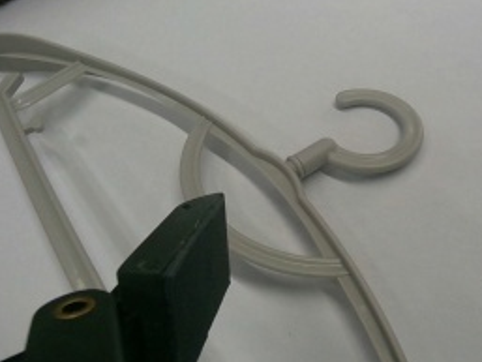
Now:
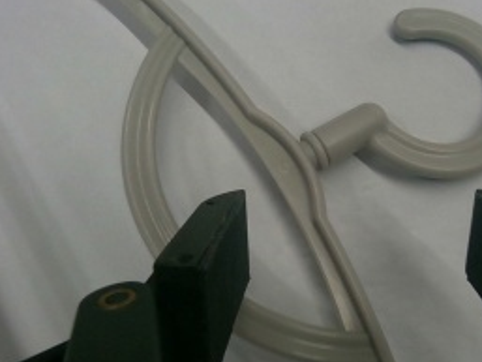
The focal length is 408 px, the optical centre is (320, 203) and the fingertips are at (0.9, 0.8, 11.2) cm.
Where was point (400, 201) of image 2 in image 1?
[354, 193]
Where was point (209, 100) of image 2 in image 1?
[228, 151]
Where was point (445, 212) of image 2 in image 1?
[385, 195]
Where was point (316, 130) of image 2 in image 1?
[295, 154]
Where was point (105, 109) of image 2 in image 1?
[165, 168]
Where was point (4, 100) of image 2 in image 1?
[102, 173]
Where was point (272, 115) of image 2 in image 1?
[267, 149]
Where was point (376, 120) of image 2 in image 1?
[330, 146]
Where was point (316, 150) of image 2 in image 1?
[296, 165]
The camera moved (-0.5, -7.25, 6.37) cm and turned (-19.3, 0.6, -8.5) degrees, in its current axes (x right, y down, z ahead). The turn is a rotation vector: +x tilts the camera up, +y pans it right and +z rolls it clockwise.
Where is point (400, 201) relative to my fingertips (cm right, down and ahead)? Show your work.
Same point in image 1: (354, 193)
Lens distortion: small
With the camera's turn undone = (354, 193) rotated by (19.3, -0.6, 8.5) degrees = (364, 55)
Disparity in y = 55 − 201 = -146 px
Pixels from centre = 55 − 203 = -148 px
Depth = (focal length × move down − pixels from centre × move ahead) ÷ disparity = (408 × (-7.25) − (-148) × 6.37) ÷ (-146) = (-2958 − (-942.76)) ÷ (-146) = -2015.24 ÷ (-146) = 13.8 cm
Right of the camera = (x − centre x) × depth ÷ focal length = (400 − 320) × 13.8 ÷ 408 = 2.7 cm
Down from the camera = (y − centre y) × depth ÷ focal length = (201 − 203) × 13.8 ÷ 408 = -0.1 cm
From the fingertips = (right, down, depth) − fingertips = (2.7, -0.1, 13.8) − (0.9, 0.8, 11.2) = (1.8, -0.9, 2.6) cm
Is that point where the fingertips would close? no
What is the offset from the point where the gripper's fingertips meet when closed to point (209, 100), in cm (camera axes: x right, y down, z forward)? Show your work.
Same point in image 1: (228, 151)
Lens distortion: small
With the camera's turn undone = (228, 151) rotated by (19.3, -0.6, 8.5) degrees = (233, -17)
Disparity in y = -17 − 100 = -117 px
Pixels from centre = -17 − 203 = -220 px
Depth = (focal length × move down − pixels from centre × move ahead) ÷ disparity = (408 × (-7.25) − (-220) × 6.37) ÷ (-117) = (-2958 − (-1401.4)) ÷ (-117) = -1556.6 ÷ (-117) = 13.3 cm
Right of the camera = (x − centre x) × depth ÷ focal length = (209 − 320) × 13.3 ÷ 408 = -3.6 cm
Down from the camera = (y − centre y) × depth ÷ focal length = (100 − 203) × 13.3 ÷ 408 = -3.4 cm
From the fingertips = (right, down, depth) − fingertips = (-3.6, -3.4, 13.3) − (0.9, 0.8, 11.2) = (-4.5, -4.2, 2.1) cm
Is that point where the fingertips would close? no
